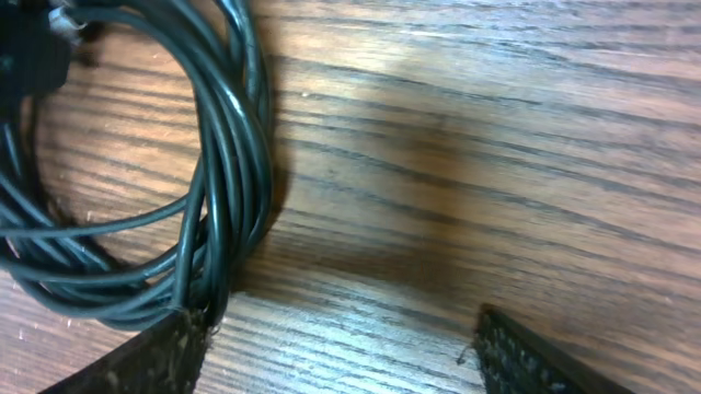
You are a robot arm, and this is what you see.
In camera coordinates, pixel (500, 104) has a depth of 88 millimeters.
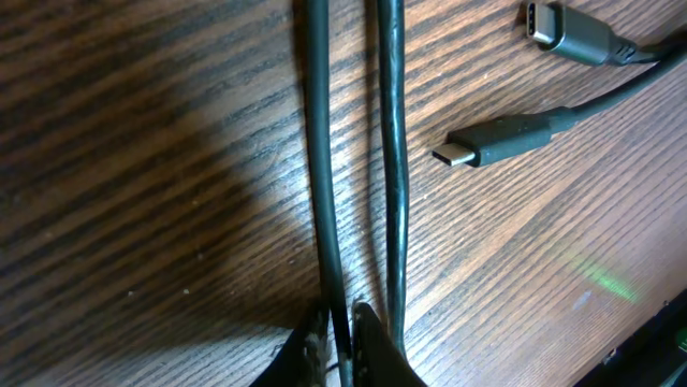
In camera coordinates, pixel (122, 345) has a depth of 73 millimeters.
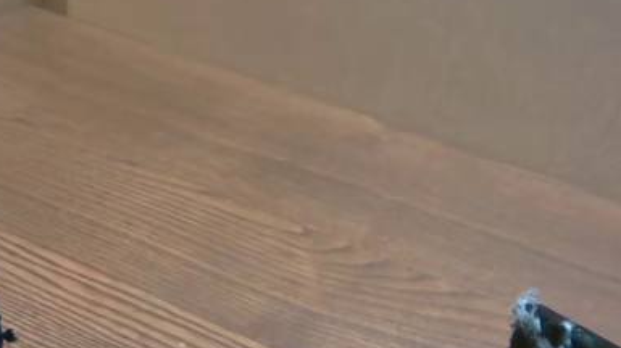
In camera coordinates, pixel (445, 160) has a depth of 577 millimeters.
